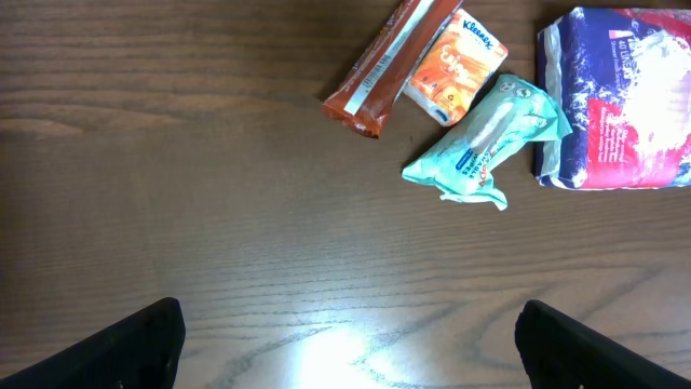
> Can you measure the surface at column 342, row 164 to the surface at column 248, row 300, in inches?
About 5.2 inches, straight-line.
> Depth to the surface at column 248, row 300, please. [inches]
Roughly 11.1 inches.
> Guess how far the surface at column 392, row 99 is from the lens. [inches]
The camera is 10.4 inches from the surface at column 392, row 99.
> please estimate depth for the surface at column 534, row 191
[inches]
About 12.2 inches.
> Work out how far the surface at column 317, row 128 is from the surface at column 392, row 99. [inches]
About 2.5 inches.
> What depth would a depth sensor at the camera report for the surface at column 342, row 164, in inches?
11.4 inches from the camera.
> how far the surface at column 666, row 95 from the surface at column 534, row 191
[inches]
Just about 4.4 inches.
